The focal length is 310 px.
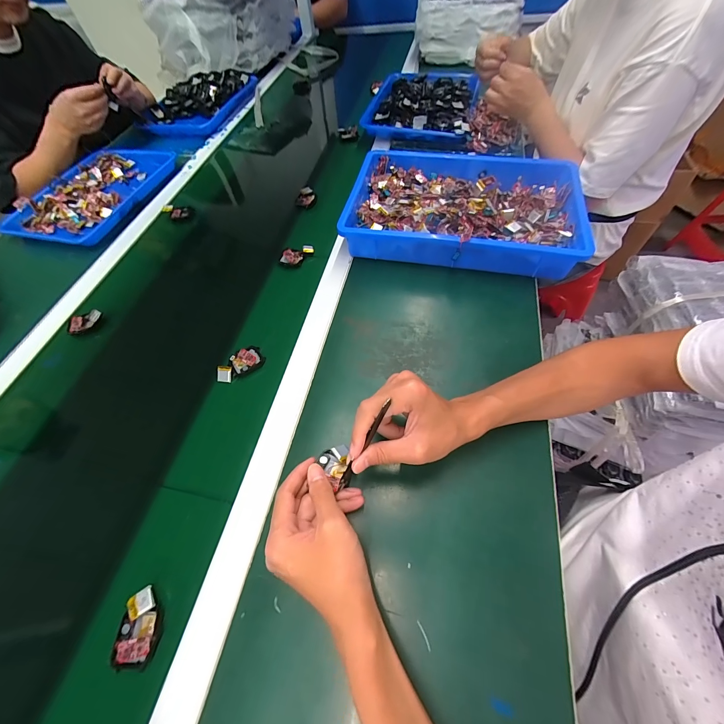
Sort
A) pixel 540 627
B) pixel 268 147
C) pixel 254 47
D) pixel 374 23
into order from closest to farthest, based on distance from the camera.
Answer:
pixel 540 627 → pixel 254 47 → pixel 268 147 → pixel 374 23

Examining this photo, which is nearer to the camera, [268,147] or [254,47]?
[254,47]

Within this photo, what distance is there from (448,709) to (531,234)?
0.55 meters

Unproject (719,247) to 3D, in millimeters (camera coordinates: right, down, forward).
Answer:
(1572, -502, 1382)

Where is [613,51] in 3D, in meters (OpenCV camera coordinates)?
(0.446, -0.551, 0.558)

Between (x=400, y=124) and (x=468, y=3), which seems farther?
(x=468, y=3)

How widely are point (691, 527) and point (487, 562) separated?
0.17 meters

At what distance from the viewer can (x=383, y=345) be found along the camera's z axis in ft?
1.47

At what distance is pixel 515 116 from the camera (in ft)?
2.19

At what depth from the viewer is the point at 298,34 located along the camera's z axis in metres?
1.15

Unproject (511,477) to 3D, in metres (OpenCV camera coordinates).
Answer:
(0.166, 0.128, 0.348)

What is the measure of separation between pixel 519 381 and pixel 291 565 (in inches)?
11.49

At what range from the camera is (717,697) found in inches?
7.92

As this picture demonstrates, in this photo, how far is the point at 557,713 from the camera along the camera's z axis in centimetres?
25.3

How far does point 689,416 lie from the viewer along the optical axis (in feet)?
1.63

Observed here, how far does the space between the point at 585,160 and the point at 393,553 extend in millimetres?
773

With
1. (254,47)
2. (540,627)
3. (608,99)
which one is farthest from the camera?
(254,47)

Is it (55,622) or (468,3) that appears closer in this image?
(55,622)

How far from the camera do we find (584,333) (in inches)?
30.20

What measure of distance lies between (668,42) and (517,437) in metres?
0.65

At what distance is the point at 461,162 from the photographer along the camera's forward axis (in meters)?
0.58

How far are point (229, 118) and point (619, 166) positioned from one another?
93.3 cm

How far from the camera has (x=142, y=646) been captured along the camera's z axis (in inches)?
11.24
